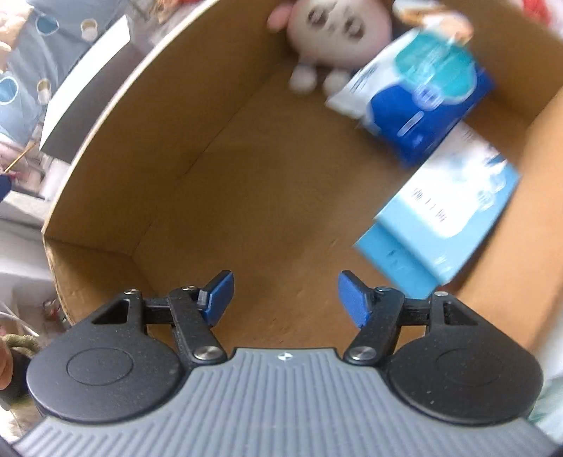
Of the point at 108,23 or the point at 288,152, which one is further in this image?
the point at 108,23

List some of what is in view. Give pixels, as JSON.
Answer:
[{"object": "light blue box", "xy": [447, 218]}]

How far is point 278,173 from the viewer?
23.2 cm

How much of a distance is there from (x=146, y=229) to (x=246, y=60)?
19.8 centimetres

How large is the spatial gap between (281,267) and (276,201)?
57 mm

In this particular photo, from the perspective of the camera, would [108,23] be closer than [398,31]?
No

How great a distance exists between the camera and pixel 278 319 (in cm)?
21.2

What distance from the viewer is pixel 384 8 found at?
17.8 centimetres

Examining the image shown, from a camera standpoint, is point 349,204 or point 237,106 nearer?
point 349,204

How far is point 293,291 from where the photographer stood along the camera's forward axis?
0.21 metres

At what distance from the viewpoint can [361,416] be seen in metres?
0.04

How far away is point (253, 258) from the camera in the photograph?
8.88 inches

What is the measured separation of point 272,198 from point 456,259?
0.16m

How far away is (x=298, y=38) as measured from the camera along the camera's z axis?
0.21 metres

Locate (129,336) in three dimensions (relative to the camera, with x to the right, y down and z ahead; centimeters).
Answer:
(-4.0, 3.1, 5.3)

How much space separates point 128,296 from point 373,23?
261mm

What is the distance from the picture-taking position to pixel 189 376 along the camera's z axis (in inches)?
1.92

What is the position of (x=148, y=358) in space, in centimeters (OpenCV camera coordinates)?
(-3.2, 3.4, 4.9)
